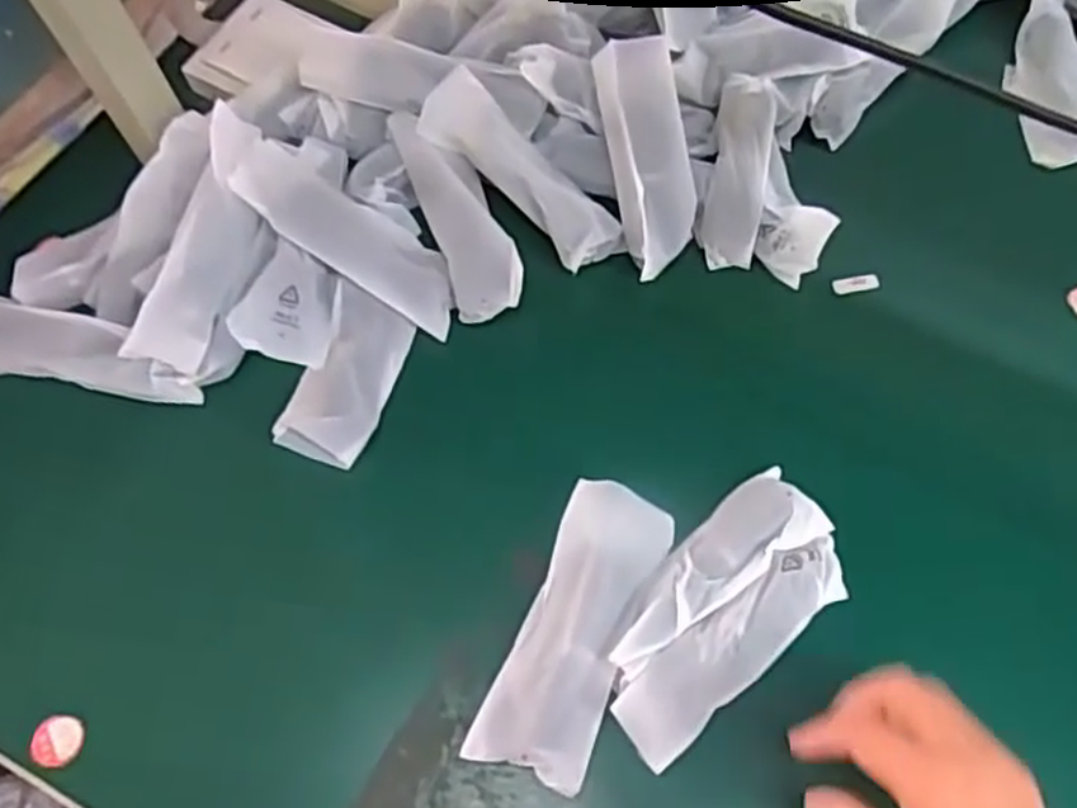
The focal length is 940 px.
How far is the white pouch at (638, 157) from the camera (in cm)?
60.3
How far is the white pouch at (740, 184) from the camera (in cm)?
62.0
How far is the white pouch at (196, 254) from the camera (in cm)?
54.8
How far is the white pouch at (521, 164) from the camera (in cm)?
59.5
